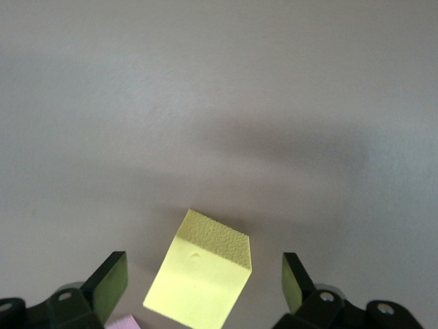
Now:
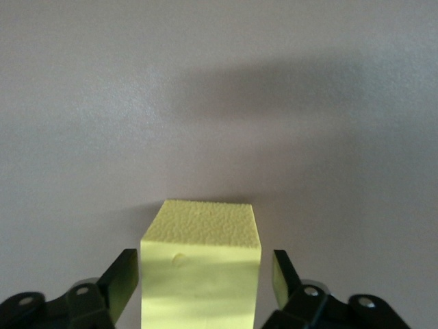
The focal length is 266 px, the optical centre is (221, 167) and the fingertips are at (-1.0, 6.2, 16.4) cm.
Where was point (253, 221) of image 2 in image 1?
[248, 249]
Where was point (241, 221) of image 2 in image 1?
[241, 246]
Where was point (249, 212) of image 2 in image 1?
[246, 241]
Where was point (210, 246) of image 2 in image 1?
[219, 257]
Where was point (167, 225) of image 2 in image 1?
[191, 230]
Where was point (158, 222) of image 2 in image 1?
[185, 225]
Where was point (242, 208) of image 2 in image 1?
[242, 237]
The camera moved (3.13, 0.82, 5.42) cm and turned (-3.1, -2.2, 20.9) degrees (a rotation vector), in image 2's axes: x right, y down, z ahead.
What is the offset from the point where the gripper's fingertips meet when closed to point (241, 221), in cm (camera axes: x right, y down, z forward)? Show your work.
Match in image 1: (241, 246)
Lens distortion: small
With the camera's turn undone = (241, 246) rotated by (3.1, 2.2, -20.9) degrees = (275, 217)
Disparity in x = 275 - 241 = 34 px
Pixels from centre = 275 - 221 = 54 px
Depth = (focal length * move right - pixels from centre * move ahead) / disparity = (266 * 3.13 - 54 * 5.42) / 34 = (832.58 - 292.68) / 34 = 539.9 / 34 = 15.9 cm
Right of the camera = (x - centre x) * depth / focal length = (241 - 221) * 15.9 / 266 = 1.2 cm
Down from the camera = (y - centre y) * depth / focal length = (221 - 167) * 15.9 / 266 = 3.2 cm
Offset = (right, down, depth) - fingertips = (1.2, 3.2, 15.9) - (-1.0, 6.2, 16.4) = (2.2, -3.0, -0.5) cm
Between the fingers? no
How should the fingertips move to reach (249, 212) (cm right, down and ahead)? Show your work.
Match in image 1: (246, 241)
Lens distortion: small
With the camera's turn undone = (246, 241) rotated by (3.1, 2.2, -20.9) degrees = (278, 211)
Disparity in x = 278 - 249 = 29 px
Pixels from centre = 278 - 221 = 57 px
Depth = (focal length * move right - pixels from centre * move ahead) / disparity = (266 * 3.13 - 57 * 5.42) / 29 = (832.58 - 308.94) / 29 = 523.64 / 29 = 18.1 cm
Right of the camera = (x - centre x) * depth / focal length = (249 - 221) * 18.1 / 266 = 1.9 cm
Down from the camera = (y - centre y) * depth / focal length = (212 - 167) * 18.1 / 266 = 3.1 cm
Offset = (right, down, depth) - fingertips = (1.9, 3.1, 18.1) - (-1.0, 6.2, 16.4) = (2.9, -3.1, 1.7) cm
Between the fingers? no
